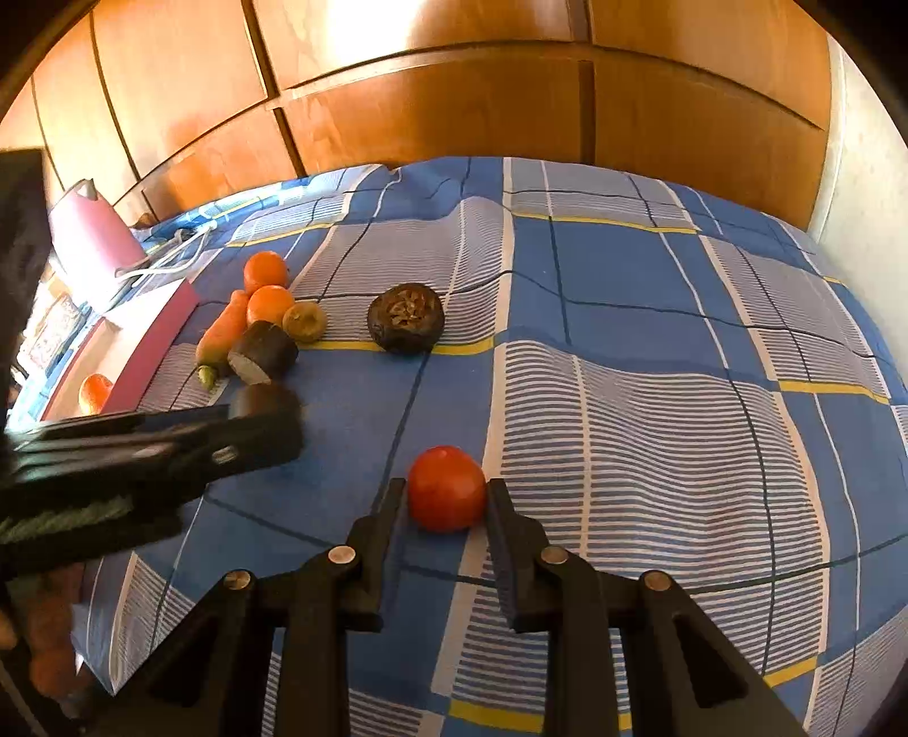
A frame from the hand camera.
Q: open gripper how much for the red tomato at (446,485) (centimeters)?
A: 2.6 cm.
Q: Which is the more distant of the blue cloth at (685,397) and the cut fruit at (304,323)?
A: The cut fruit.
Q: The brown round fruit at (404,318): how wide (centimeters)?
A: 4.1 cm.
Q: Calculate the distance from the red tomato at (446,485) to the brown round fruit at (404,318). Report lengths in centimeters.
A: 9.2 cm.
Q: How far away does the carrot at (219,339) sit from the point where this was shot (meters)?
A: 0.184 m.
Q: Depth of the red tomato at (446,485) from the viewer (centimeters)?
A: 11.1 cm.
